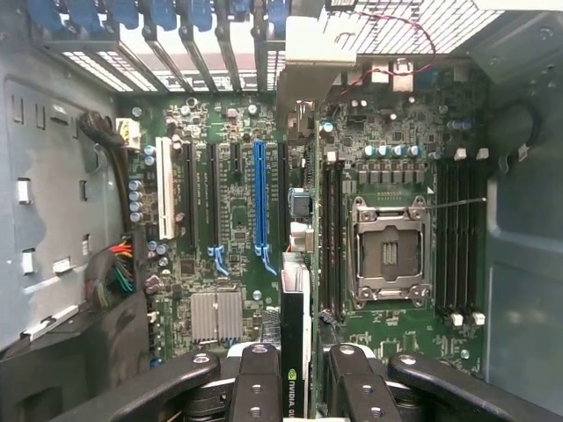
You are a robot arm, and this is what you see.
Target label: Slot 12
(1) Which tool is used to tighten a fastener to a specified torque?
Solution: A torque wrench
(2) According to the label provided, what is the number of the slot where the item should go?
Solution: The label specifies slot number 12.
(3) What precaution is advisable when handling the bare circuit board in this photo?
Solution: Discharge static electricity first
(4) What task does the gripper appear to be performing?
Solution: It appears to be installing or removing a component inside an open computer case.
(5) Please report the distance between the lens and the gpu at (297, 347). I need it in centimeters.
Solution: about 12.0 centimetres
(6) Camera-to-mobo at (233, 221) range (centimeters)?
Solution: about 30.8 centimetres
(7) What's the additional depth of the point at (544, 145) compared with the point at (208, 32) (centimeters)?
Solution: about 6.0 centimetres
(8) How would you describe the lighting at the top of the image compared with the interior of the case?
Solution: The area behind the perforated grille at the top is very bright, while the interior of the case is more evenly lit.
